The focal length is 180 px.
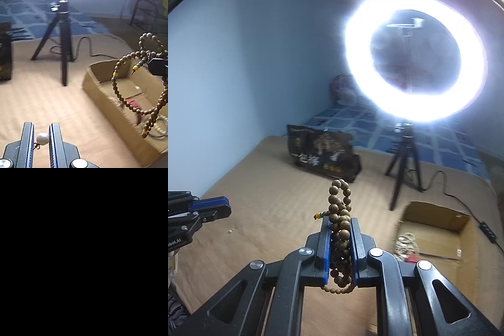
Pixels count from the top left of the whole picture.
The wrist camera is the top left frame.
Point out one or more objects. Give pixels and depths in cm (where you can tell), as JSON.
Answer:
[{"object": "wooden bead strand", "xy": [165, 95]}, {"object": "small white pearl", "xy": [42, 138], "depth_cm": 11.6}, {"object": "cardboard box", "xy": [101, 79]}]

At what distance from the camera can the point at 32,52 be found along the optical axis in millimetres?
539

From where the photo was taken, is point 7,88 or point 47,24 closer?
point 7,88

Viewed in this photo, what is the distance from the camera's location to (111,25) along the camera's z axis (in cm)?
196.7

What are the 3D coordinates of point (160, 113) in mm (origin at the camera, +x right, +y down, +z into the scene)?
(207, 76, 450)

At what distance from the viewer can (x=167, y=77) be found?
0.632 ft

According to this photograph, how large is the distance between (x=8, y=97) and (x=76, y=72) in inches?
8.14

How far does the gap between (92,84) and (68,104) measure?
0.068 meters

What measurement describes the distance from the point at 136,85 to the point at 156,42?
33.2 cm

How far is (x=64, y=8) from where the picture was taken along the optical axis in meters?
0.396

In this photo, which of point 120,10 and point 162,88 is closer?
point 162,88

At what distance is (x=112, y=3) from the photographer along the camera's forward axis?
2.075m

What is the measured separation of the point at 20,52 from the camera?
52.4 cm

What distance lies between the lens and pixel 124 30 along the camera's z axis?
1930 millimetres

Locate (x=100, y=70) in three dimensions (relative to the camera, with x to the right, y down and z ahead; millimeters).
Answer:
(43, -33, 465)

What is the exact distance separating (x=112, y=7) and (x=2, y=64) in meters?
2.035

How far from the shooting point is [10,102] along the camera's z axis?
1.197 feet

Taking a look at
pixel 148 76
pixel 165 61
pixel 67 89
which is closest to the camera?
pixel 165 61
